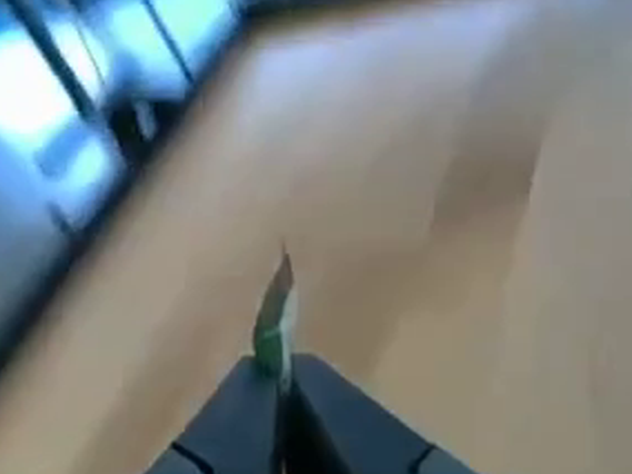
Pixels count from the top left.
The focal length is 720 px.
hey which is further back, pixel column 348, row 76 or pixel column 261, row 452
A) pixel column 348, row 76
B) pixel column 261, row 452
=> A
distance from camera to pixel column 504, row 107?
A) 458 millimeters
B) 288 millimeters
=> A
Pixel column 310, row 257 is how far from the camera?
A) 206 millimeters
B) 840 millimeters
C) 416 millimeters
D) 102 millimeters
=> C
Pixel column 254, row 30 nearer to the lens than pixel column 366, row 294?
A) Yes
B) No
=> B
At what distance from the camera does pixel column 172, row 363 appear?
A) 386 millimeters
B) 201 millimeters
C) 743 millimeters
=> A
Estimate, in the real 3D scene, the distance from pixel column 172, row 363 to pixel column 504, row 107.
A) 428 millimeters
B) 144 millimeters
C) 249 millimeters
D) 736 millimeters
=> C
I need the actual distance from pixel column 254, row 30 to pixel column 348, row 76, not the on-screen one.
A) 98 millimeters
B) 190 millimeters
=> B
